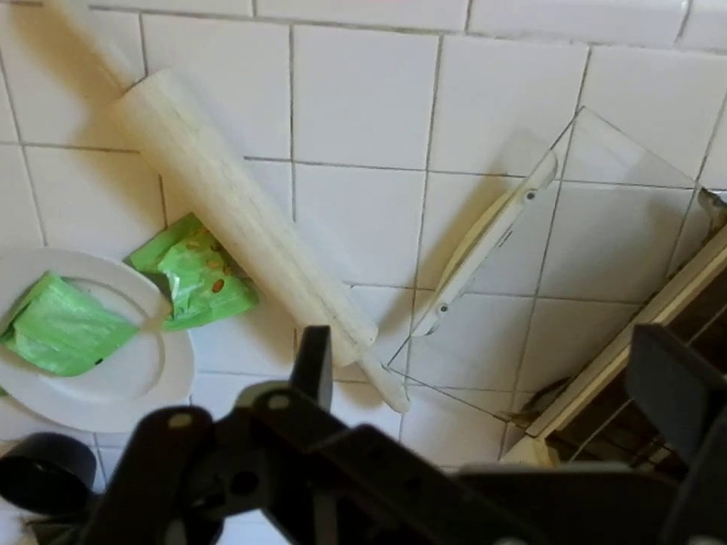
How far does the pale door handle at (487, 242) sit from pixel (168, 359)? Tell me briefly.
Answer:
32.9cm
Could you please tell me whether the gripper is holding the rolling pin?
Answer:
No, it isn't.
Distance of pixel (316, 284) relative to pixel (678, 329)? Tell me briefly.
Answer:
Just about 32.0cm.
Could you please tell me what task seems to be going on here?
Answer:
Handling kitchen items on a counter
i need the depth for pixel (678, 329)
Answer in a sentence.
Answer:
Pixel (678, 329) sits about 48.4cm away.
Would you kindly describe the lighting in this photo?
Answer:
Fairly bright, with soft shadows
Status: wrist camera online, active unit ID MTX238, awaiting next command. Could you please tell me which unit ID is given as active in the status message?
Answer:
The active unit ID is MTX238.
